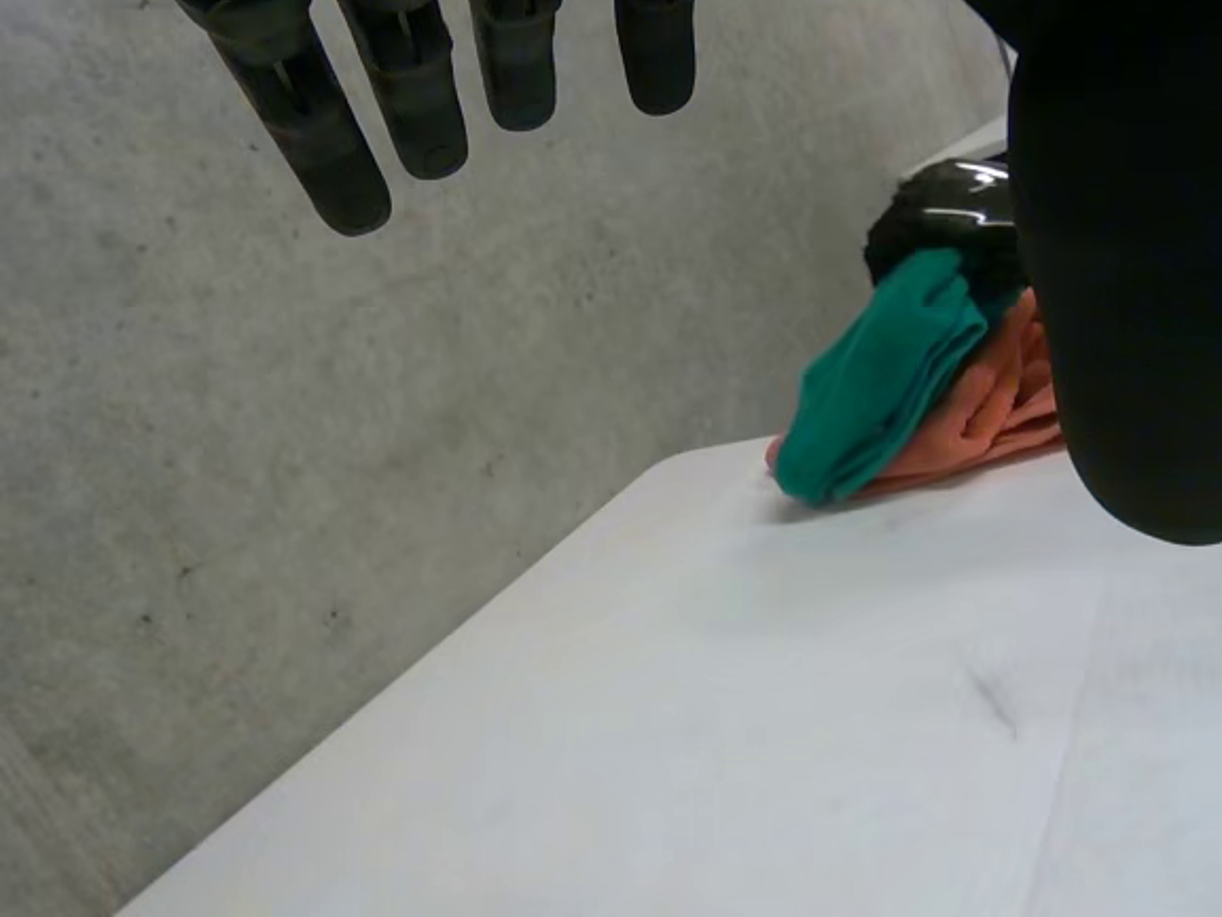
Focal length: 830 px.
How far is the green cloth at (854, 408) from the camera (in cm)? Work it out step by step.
True size: about 20.8 cm
Opposite edges: (786, 489), (964, 279)
Size in the image = sqrt((964 - 786)^2 + (489 - 279)^2) = 275 px
Depth = focal length * true size / size in the image = 830 * 20.8 / 275 = 62.8 cm
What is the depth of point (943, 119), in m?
1.997
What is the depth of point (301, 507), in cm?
66.4
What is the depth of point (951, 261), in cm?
58.1
